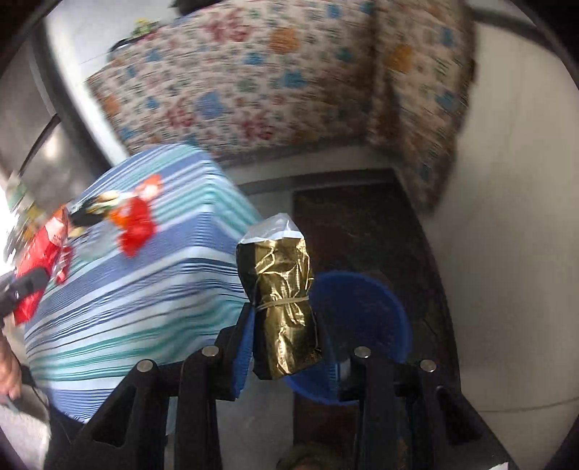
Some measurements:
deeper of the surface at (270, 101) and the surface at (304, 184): surface at (304, 184)
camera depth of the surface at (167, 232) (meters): 0.278
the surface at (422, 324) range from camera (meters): 0.554
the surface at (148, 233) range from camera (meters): 0.270
